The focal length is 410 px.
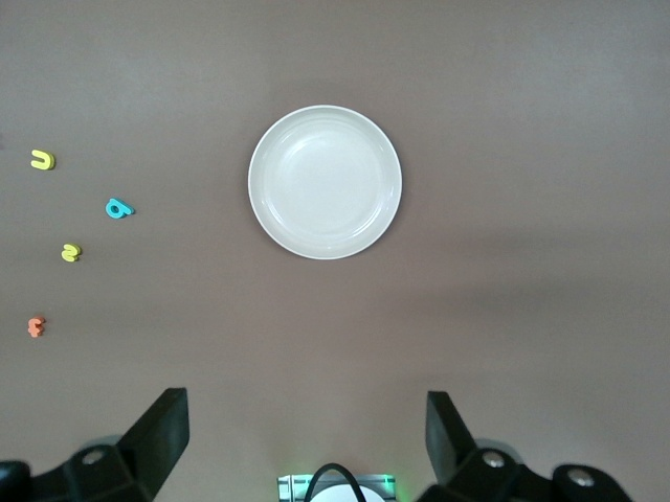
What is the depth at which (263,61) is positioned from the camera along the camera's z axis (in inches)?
19.97

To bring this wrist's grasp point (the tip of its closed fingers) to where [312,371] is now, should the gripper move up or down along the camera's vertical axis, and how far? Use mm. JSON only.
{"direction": "down", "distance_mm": 124}

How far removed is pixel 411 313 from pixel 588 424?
13.84 inches

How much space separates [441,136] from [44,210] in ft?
1.814

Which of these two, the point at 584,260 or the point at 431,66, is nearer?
the point at 431,66

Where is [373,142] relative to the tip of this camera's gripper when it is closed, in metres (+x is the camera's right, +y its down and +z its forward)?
(0.056, -0.201, 0.356)

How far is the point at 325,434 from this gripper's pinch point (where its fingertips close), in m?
0.542

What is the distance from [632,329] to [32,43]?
911 millimetres

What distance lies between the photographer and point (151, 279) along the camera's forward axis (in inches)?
23.03

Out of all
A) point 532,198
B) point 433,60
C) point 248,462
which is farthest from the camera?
point 248,462

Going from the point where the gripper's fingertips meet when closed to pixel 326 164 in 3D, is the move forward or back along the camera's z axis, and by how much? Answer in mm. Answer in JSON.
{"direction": "forward", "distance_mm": 373}

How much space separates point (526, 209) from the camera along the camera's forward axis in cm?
55.5

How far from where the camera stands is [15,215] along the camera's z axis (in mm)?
560

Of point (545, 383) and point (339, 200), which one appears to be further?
point (545, 383)

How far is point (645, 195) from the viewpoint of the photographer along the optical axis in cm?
54.9

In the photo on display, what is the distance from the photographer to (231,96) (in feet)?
1.702

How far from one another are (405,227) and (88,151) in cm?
44.0

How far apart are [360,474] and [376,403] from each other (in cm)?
14.0

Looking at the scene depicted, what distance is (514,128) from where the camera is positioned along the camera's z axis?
527 millimetres

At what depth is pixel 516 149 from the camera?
0.534 meters

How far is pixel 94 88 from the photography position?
0.516 m

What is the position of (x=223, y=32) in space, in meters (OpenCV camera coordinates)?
(-0.142, -0.273, 0.499)

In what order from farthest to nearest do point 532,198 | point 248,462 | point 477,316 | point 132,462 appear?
point 248,462 → point 477,316 → point 532,198 → point 132,462

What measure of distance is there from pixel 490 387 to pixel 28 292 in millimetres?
710

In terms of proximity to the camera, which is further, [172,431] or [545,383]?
[545,383]

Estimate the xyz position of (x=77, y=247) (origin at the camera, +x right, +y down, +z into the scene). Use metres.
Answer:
(-0.369, -0.008, 0.571)

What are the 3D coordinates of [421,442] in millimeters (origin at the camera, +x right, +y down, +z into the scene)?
(136, 310, 655)
